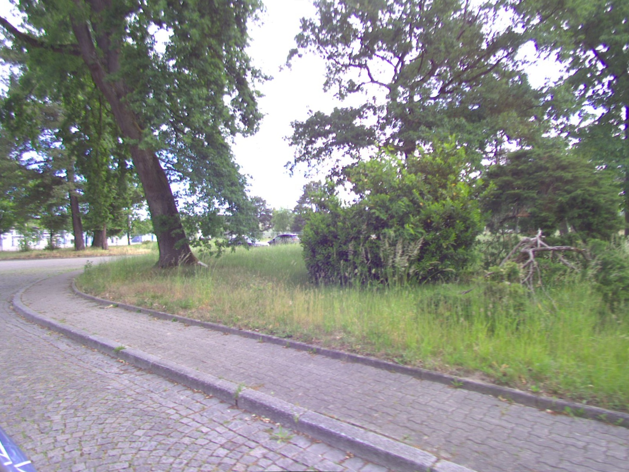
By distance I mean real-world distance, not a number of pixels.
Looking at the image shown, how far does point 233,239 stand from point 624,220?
34.3 feet

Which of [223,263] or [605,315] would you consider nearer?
[605,315]

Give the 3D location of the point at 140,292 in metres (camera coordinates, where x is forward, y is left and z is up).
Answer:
(9.16, 4.12, -1.30)

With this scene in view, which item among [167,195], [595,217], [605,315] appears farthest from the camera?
[167,195]

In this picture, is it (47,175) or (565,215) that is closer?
(565,215)

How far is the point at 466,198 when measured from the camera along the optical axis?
917 cm

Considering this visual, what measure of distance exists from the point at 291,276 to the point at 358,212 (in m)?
3.25

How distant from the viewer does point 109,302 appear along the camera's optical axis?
836 cm

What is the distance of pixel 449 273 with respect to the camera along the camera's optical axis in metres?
9.46

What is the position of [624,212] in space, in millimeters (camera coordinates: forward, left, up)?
(9554, -7352, 527)

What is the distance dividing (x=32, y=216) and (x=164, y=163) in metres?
30.6

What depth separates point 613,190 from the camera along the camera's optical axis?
9.39 m

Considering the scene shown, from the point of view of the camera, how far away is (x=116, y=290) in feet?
31.7

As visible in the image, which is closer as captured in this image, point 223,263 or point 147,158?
point 147,158

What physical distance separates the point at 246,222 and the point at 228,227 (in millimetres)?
899

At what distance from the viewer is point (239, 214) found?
13.1 meters

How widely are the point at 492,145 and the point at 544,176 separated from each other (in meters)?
3.96

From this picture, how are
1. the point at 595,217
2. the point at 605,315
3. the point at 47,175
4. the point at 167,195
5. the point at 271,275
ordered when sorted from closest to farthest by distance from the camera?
the point at 605,315
the point at 595,217
the point at 271,275
the point at 167,195
the point at 47,175

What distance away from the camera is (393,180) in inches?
372

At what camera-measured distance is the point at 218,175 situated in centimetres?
1330

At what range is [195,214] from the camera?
38.8ft

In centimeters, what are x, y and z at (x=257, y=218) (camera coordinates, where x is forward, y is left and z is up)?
(1403, 206, 63)

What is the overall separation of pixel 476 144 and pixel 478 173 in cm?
236
